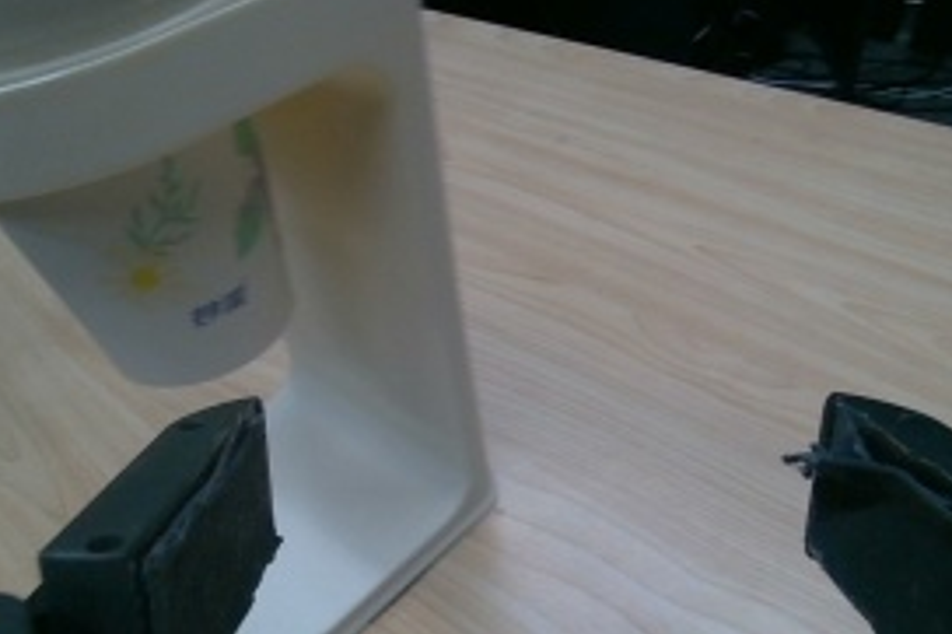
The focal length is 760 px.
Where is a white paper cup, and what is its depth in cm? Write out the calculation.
Pixel: (148, 243)
Edges: (68, 302), (275, 234)
Span in the image = √((275 − 68)² + (302 − 234)²) = 218 px
Physical span ≈ 4.9 cm
Depth = focal length × physical span / span in the image = 760 × 4.9 / 218 = 17.1 cm
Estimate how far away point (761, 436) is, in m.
0.293
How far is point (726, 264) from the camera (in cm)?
37.1
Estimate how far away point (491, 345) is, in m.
0.346
